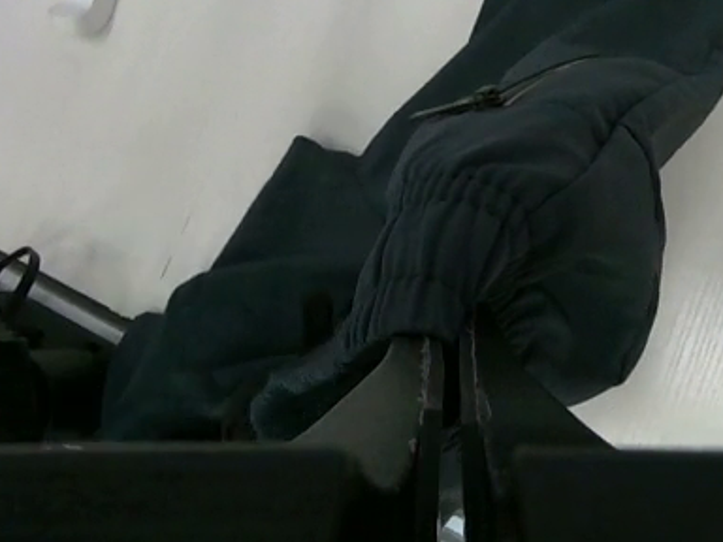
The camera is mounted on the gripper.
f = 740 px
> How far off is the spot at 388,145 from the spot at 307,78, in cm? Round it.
8
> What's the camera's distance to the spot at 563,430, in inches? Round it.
3
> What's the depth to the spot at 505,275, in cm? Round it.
15
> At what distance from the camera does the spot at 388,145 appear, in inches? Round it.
17
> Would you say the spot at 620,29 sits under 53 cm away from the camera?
Yes
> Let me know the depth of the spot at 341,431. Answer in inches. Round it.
3
